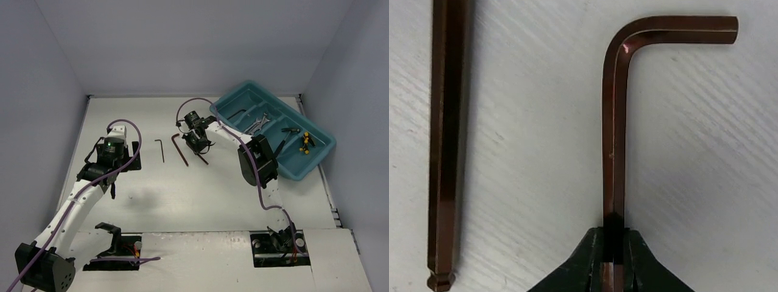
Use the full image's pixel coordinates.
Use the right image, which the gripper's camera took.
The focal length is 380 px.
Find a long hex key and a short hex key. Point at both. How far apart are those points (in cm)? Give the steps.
Long hex key: at (447, 118), depth ≈ 12.5 cm
Short hex key: at (617, 99), depth ≈ 12.5 cm
Gap across the image ≈ 5.7 cm
Depth gap = 12.5 - 12.5 = 0.0 cm
Straight-line distance = √(gap across the image² + depth gap²) = √(5.7² + 0.0²) = 5.7 cm
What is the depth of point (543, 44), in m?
0.12
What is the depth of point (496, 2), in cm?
11.3
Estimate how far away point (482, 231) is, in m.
0.15
